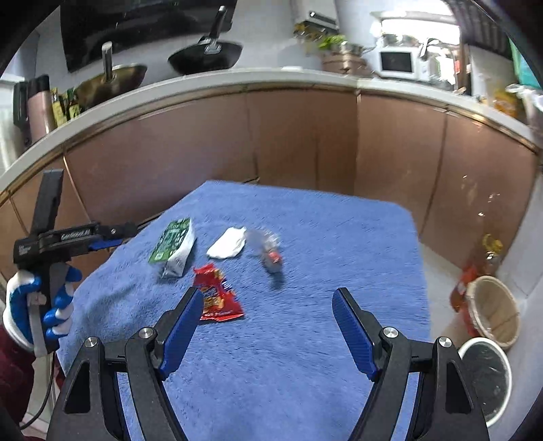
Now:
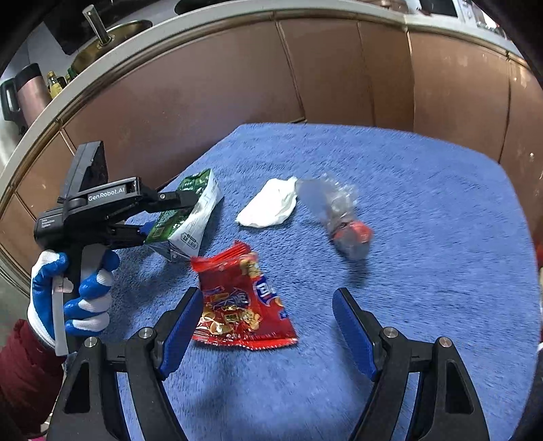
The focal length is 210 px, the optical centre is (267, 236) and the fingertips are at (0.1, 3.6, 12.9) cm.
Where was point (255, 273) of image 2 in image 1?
[221, 276]
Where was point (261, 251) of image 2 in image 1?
[222, 271]
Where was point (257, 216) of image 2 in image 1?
[219, 251]
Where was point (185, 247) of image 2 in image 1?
[176, 266]
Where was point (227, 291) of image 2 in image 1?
[207, 286]
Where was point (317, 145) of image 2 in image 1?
[262, 204]
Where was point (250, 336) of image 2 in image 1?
[219, 313]
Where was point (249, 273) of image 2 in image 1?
[218, 277]
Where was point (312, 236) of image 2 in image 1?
[253, 263]
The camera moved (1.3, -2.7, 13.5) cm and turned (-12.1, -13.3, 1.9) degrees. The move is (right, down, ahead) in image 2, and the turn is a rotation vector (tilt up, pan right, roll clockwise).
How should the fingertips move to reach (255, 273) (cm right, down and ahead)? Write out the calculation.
Match in image 1: (221, 276)
Lens distortion: too large to triangulate
Depth by eye ≈ 12.4 cm
Right of the camera = (x - centre x) · depth / focal length = (255 - 267) · 12.4 / 210 = -0.7 cm
Down from the camera = (y - centre y) · depth / focal length = (273 - 236) · 12.4 / 210 = 2.2 cm
From the fingertips = (right, down, depth) - fingertips = (-0.7, 2.2, 12.4) - (0.1, 3.6, 12.9) = (-0.8, -1.4, -0.5) cm
Between the fingers? maybe
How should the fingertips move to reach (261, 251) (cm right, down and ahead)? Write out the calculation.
Match in image 1: (222, 271)
Lens distortion: too large to triangulate
Depth by eye ≈ 19.8 cm
Right of the camera = (x - centre x) · depth / focal length = (261 - 267) · 19.8 / 210 = -0.6 cm
Down from the camera = (y - centre y) · depth / focal length = (251 - 236) · 19.8 / 210 = 1.4 cm
From the fingertips = (right, down, depth) - fingertips = (-0.6, 1.4, 19.8) - (0.1, 3.6, 12.9) = (-0.7, -2.2, 6.9) cm
Between the fingers? no
